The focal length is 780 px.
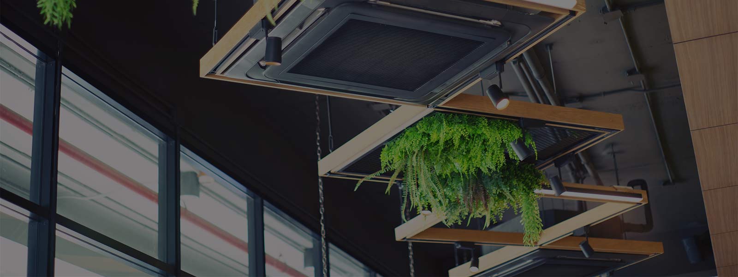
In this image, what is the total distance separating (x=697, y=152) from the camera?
414 cm

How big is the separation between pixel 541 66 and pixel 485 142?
2323 millimetres

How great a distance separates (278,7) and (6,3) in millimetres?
2022

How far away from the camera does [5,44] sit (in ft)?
12.7

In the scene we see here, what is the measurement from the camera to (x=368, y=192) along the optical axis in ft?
28.9

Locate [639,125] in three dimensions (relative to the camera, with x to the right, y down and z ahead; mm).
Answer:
(2626, -127, 7555)

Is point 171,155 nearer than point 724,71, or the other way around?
point 724,71

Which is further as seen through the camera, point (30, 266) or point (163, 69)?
point (163, 69)

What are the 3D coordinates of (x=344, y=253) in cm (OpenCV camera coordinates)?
(-26, 122, 827)

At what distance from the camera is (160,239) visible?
502cm

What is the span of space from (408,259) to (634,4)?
5.49 meters

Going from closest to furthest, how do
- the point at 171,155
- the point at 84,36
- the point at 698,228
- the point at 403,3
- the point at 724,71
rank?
the point at 403,3
the point at 724,71
the point at 84,36
the point at 171,155
the point at 698,228

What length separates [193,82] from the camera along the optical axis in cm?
571

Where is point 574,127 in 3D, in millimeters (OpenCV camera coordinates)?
(1043, -57, 3947)

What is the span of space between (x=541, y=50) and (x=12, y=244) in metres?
3.98

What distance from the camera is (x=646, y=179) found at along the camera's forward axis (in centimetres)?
912

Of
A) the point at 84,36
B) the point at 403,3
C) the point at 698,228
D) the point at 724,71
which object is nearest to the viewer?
the point at 403,3

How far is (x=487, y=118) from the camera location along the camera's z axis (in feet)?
12.7

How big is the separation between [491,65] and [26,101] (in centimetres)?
248

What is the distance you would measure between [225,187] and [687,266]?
6927 millimetres

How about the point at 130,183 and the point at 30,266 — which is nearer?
the point at 30,266

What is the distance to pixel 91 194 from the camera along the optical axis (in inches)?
173

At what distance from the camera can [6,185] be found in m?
3.74
